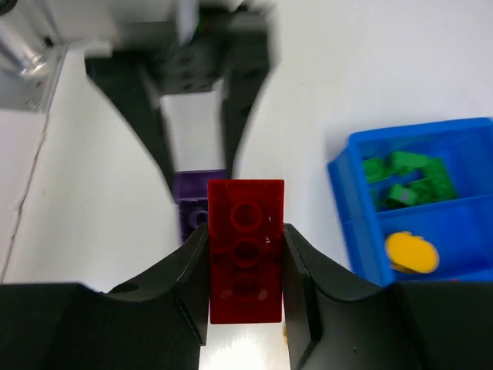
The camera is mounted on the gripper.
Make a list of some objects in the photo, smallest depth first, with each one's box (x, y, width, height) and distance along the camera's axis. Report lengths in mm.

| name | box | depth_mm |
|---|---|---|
| yellow round block | [386, 231, 53, 43] | 353 |
| green toy block | [385, 184, 33, 25] | 372 |
| green toy block | [390, 151, 38, 25] | 387 |
| green toy block | [408, 178, 28, 26] | 393 |
| blue plastic bin | [328, 118, 165, 168] | 403 |
| green toy block | [363, 158, 25, 25] | 404 |
| green toy block | [423, 158, 35, 43] | 408 |

